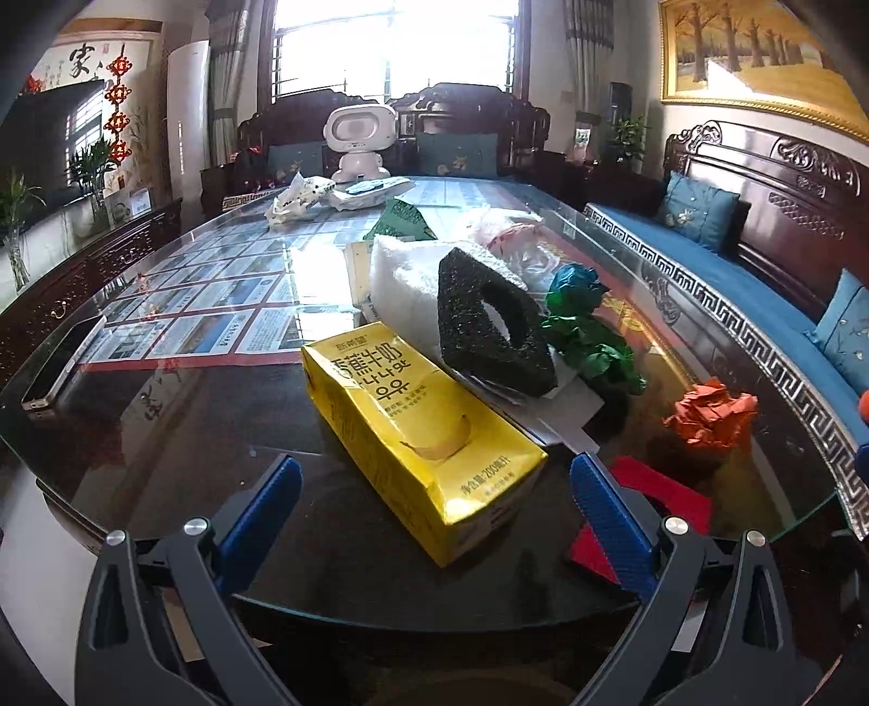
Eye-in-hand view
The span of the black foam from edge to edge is 2.7 inches.
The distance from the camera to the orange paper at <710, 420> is 5.1 inches.
